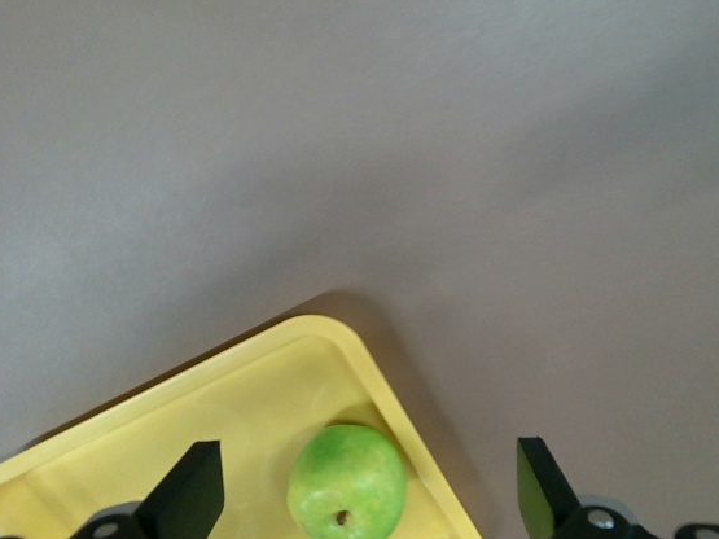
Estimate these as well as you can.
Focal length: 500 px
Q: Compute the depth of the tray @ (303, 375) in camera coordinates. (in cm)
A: Around 36.5 cm.
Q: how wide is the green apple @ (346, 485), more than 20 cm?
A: No.
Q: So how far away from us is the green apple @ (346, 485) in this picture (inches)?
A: The green apple @ (346, 485) sits about 12.5 in away.
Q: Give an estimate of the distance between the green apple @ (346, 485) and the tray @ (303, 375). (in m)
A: roughly 0.084 m
